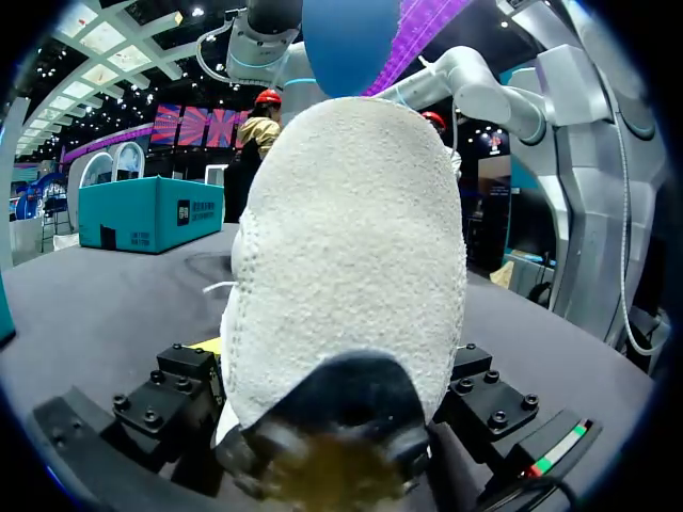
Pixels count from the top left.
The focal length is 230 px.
I'm trying to tell which is farther from the camera, the surface at (161, 257) or the surface at (203, 81). Answer in a sentence. That's the surface at (203, 81).
I'm trying to tell which is farther from the camera, the surface at (478, 220) or the surface at (164, 299). Answer in a sentence. That's the surface at (478, 220).
I'm trying to tell which is farther from the camera, the surface at (430, 175) or the surface at (175, 121). Answer in a sentence. That's the surface at (175, 121).
